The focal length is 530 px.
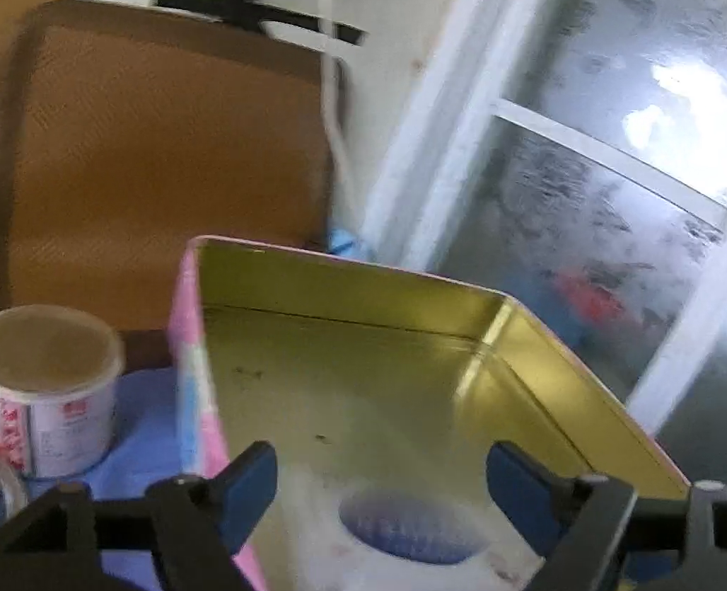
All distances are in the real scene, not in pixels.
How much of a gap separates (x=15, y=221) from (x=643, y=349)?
57.5 cm

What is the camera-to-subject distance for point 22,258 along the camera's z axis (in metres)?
0.37

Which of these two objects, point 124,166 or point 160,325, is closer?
point 160,325

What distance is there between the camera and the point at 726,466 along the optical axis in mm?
385

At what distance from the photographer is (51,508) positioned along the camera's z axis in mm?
75

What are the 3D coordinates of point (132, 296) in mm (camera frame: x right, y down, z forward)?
(-202, -1, 428)

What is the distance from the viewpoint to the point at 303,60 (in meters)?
0.47

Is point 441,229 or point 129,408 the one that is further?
point 441,229

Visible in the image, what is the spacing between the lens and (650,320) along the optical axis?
451 millimetres

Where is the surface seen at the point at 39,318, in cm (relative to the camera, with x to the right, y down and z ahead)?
(-17.7, 1.0, 24.7)

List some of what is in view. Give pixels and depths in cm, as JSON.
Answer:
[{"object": "blue worktop", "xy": [143, 401], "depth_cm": 28.9}]

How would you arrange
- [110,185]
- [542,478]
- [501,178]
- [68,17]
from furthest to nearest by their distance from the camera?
[501,178]
[110,185]
[68,17]
[542,478]

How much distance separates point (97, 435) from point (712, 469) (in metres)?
0.50

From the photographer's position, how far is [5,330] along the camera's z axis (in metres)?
0.23

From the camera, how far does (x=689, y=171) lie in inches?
16.33

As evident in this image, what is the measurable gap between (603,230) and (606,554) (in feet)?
1.57

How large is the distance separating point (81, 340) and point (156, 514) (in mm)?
200

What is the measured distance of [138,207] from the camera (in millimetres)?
420
